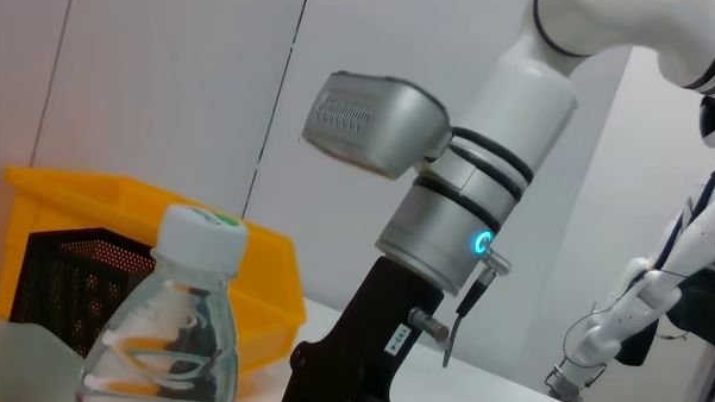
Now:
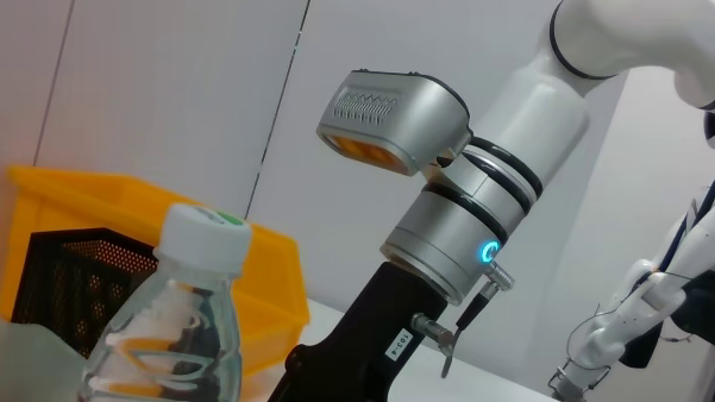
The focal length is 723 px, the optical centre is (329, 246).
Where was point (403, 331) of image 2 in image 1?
[401, 325]
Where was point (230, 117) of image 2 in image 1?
[226, 116]
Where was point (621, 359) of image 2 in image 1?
[617, 357]
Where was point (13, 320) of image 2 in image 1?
[11, 319]
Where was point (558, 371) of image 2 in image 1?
[555, 369]
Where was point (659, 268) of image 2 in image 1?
[655, 266]
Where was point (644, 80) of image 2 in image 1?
[640, 78]
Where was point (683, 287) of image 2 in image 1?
[678, 285]
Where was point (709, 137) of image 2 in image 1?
[705, 134]
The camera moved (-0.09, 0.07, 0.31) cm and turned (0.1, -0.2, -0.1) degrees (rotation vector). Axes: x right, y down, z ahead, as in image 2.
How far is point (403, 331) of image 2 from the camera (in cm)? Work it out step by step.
Match in image 1: (401, 325)
Lens distortion: small
Corrected for the turn = (401, 325) rotated by (-0.1, 0.2, 0.1) degrees = (403, 326)
Shift in y = 326 − 331 = -5 px, too small to triangulate
Estimated depth ≈ 41.8 cm
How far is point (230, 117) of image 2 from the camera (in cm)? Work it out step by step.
Match in image 1: (226, 116)
Lens distortion: small
Corrected for the turn = (226, 116) rotated by (-0.1, 0.2, 0.1) degrees = (229, 117)
Shift in x = 229 − 230 = -1 px, too small to triangulate
Estimated depth ≈ 84.2 cm
